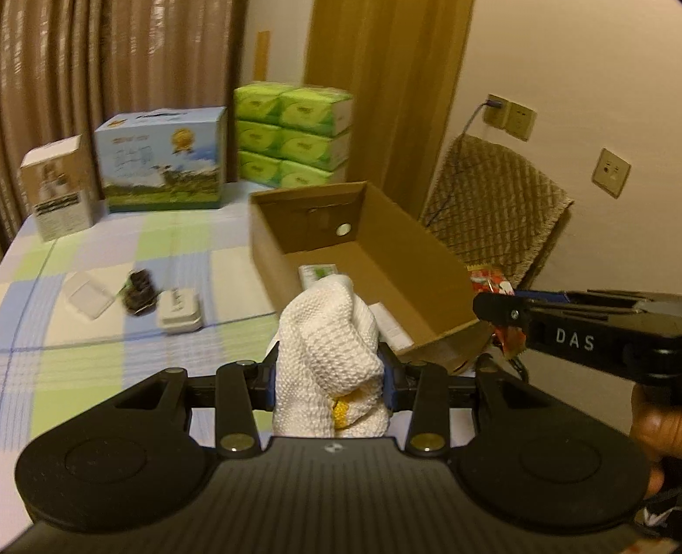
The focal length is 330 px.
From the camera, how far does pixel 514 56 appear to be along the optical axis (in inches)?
25.71

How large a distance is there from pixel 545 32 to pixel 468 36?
28.7 cm

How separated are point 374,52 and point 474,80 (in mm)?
339

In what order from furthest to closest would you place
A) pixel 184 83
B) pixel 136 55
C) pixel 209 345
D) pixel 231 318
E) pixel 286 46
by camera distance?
pixel 184 83 → pixel 136 55 → pixel 286 46 → pixel 231 318 → pixel 209 345

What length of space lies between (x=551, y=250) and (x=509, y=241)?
0.410 ft

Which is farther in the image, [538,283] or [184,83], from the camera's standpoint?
[184,83]

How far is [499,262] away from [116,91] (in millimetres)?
1629

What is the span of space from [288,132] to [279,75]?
0.325 meters

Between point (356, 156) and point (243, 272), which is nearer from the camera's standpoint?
point (243, 272)

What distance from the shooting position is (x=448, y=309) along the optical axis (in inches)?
17.68

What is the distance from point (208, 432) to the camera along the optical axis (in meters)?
0.315

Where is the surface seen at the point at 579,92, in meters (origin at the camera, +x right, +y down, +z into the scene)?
(0.580, -0.440, 0.532)

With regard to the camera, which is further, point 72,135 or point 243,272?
point 72,135

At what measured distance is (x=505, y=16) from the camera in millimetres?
616

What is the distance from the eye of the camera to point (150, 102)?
1113 millimetres

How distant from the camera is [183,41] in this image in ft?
3.415

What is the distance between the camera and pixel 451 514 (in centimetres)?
4.1

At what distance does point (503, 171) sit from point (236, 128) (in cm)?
70.2

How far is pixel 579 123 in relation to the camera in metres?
0.563

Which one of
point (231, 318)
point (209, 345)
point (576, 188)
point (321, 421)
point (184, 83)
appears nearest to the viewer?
point (321, 421)

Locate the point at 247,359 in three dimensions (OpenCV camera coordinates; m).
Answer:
(-0.122, 0.109, 0.407)

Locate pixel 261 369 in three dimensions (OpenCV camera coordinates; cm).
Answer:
(-2.7, 3.2, 10.7)

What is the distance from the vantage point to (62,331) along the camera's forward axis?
35.9cm
